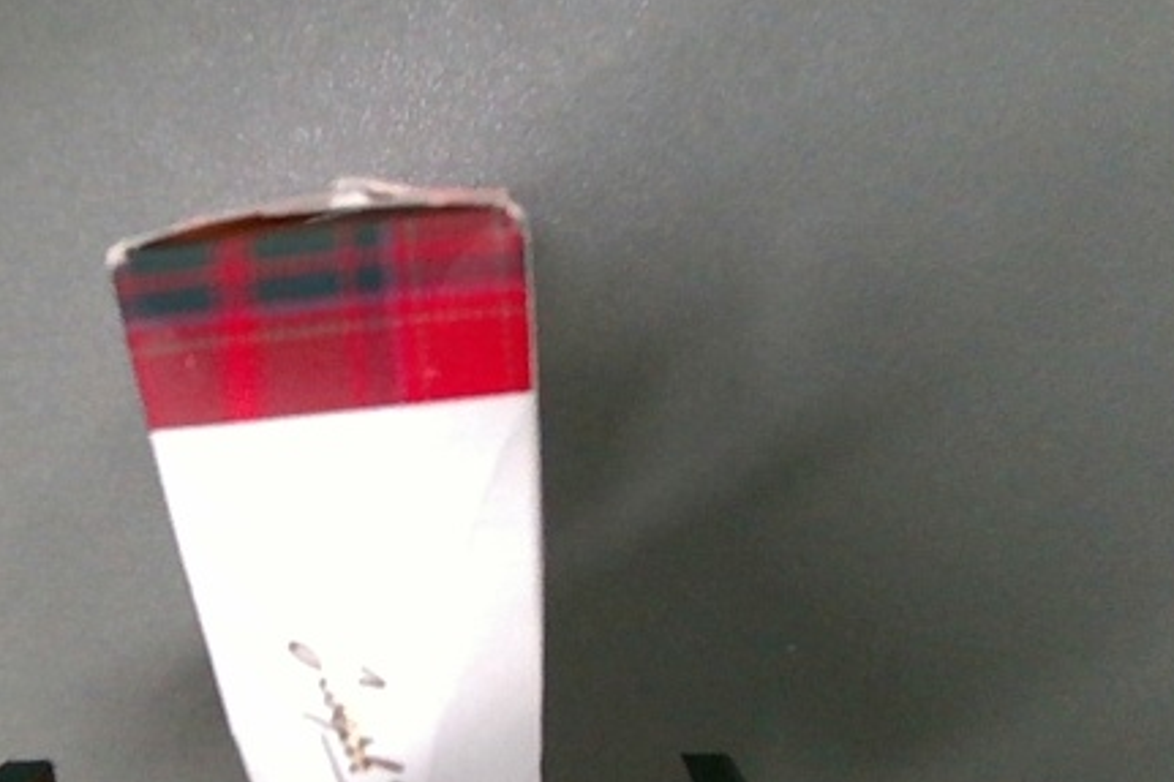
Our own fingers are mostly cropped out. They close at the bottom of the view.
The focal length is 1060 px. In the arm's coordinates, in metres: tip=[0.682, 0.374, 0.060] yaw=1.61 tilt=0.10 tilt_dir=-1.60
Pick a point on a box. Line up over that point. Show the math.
Box: at (350, 633)
Spot straight below the gripper: (359, 766)
Error right in the image ≈ 0.007 m
Error up in the image ≈ 0.038 m
Image right, in the arm's axes = (cos(yaw), sin(yaw)) = (cos(1.61), sin(1.61)) = (-0.039, 0.999)
Image up, in the arm's axes = (-sin(yaw), cos(yaw)) = (-0.999, -0.039)
Move = error right · image right + error up · image up = 0.007 · (-0.039, 0.999) + 0.038 · (-0.999, -0.039) = (-0.038, 0.006) m
Target = tip + move = (0.682, 0.374) + (-0.038, 0.006) = (0.644, 0.380) m
Distance to move = √((-0.038)² + 0.006²) = 0.038 m
Lined up already (within 0.02 m)? 0.038 ≥ 0.02, so no
